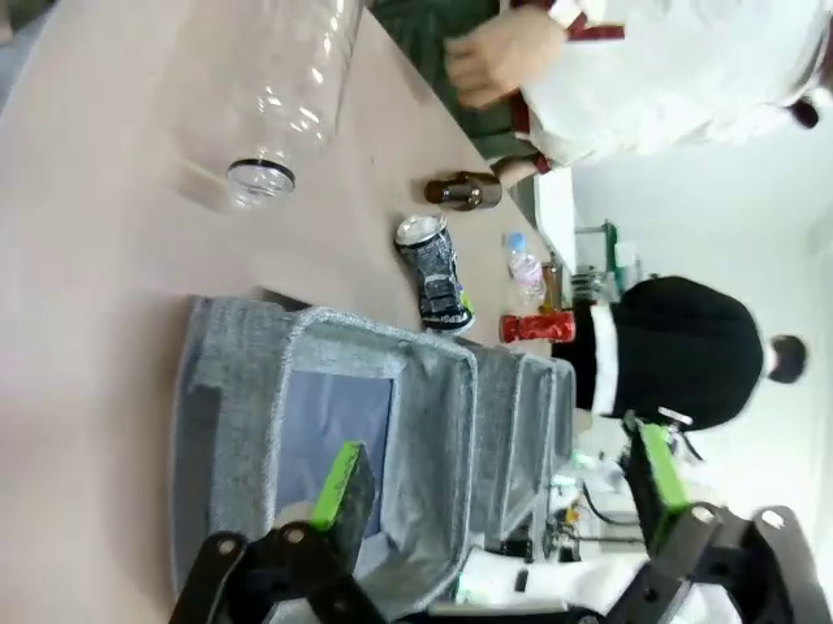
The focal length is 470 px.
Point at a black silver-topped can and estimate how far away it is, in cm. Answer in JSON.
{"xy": [423, 241], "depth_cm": 45.2}
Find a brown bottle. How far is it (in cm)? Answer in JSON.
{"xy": [470, 189], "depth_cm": 55.7}
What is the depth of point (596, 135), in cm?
65.6
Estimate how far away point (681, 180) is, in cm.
260.6
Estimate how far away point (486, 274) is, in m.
0.73
